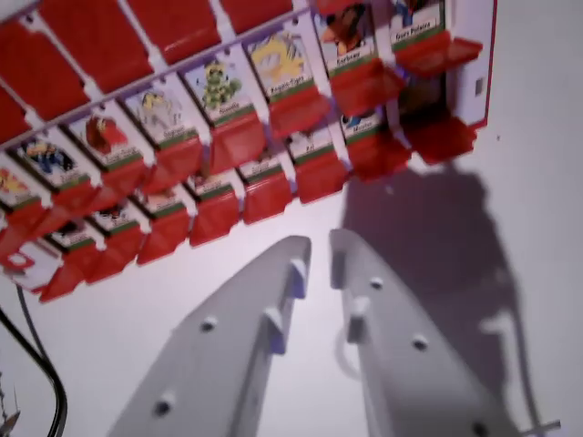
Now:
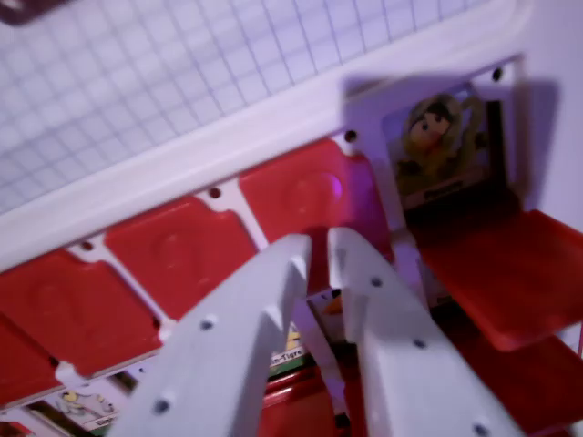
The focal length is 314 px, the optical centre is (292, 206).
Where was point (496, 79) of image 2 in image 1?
out of view
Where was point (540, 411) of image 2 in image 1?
[444, 66]
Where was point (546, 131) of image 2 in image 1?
out of view
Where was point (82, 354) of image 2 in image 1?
[166, 44]
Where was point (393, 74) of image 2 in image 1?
out of view
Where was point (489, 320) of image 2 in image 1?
on the gripper
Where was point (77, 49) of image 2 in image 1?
out of view
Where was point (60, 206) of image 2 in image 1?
out of view
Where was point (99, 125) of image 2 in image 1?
out of view
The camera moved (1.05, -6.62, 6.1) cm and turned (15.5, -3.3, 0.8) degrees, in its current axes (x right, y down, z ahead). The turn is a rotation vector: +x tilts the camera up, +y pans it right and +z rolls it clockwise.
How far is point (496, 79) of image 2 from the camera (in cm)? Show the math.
In image 1: out of view, so can't triangulate
Estimated depth ≈ 6.4 cm
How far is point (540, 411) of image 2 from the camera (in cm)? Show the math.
In image 1: (444, 66)
Lens distortion: small
With the camera's turn undone = (444, 66) rotated by (-15.5, 3.3, -0.8) degrees = (453, 154)
Disparity in y = 154 - 411 = -257 px
Pixels from centre = 154 - 206 = -52 px
Depth = (focal length · move down - pixels from centre · move ahead) / disparity = (314 · (-6.62) - (-52) · 6.1) / (-257) = (-2078.68 - (-317.2)) / (-257) = -1761.48 / (-257) = 6.9 cm
